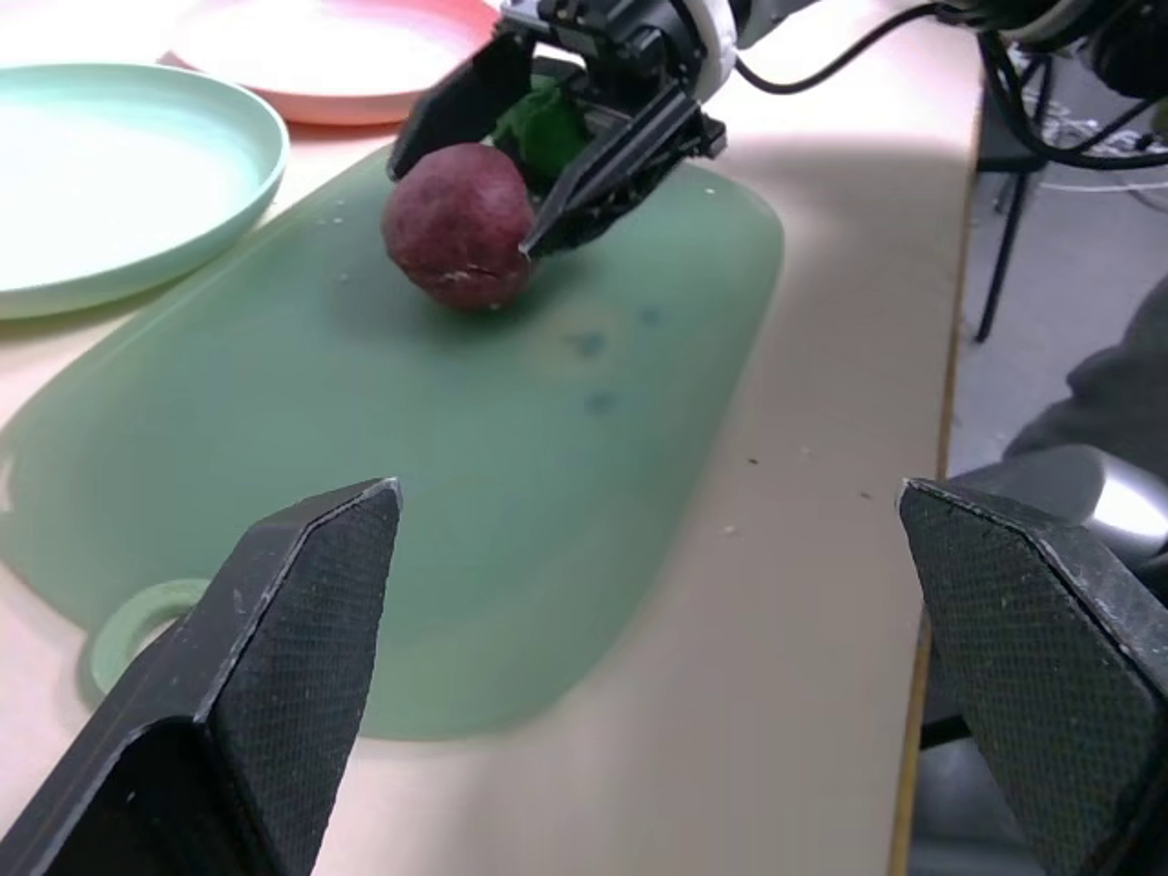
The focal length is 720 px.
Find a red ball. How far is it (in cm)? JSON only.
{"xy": [457, 219], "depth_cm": 23.5}
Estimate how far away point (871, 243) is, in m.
0.333
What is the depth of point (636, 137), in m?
0.240
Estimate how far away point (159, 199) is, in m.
0.314
